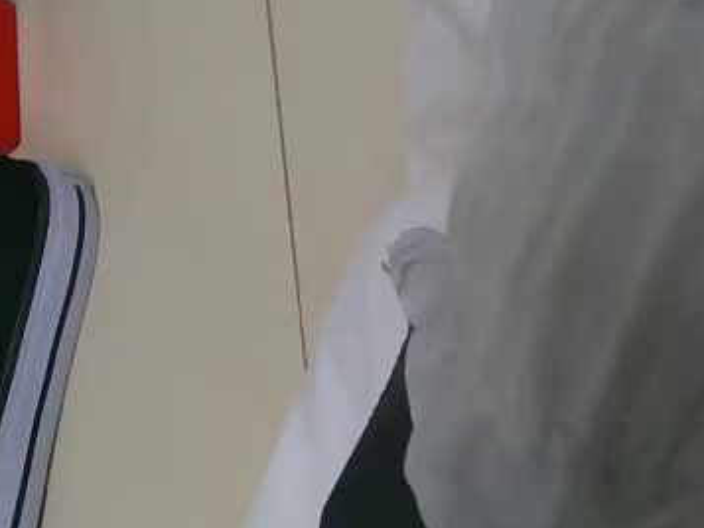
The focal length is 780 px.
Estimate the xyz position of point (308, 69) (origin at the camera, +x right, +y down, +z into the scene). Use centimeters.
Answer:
(-1.5, -6.7, 27.1)

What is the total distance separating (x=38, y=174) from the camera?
34.7 cm

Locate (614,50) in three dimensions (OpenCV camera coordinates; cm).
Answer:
(2.5, -2.0, 7.1)

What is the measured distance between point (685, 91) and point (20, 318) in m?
0.309

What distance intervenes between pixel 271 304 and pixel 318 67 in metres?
0.082

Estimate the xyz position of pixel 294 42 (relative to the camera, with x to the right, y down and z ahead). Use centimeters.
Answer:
(-2.0, -7.9, 28.1)

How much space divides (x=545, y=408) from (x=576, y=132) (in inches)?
1.01

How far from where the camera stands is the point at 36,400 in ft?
1.065

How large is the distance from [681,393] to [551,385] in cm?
1.2

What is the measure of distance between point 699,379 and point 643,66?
30mm

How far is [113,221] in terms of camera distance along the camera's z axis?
34.5cm

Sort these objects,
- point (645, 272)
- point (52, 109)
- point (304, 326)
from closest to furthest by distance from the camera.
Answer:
point (645, 272) → point (304, 326) → point (52, 109)

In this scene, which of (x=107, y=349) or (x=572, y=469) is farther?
(x=107, y=349)

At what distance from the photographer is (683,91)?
68 mm

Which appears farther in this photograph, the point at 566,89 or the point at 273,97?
the point at 273,97

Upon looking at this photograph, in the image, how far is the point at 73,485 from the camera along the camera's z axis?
0.309 m

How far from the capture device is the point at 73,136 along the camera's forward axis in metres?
0.387

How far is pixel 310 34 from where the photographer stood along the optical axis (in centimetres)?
27.6

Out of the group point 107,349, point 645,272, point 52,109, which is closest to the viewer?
point 645,272

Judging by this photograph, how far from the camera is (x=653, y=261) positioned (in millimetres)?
68

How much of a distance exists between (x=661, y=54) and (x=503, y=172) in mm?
18

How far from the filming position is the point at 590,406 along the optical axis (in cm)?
6.9
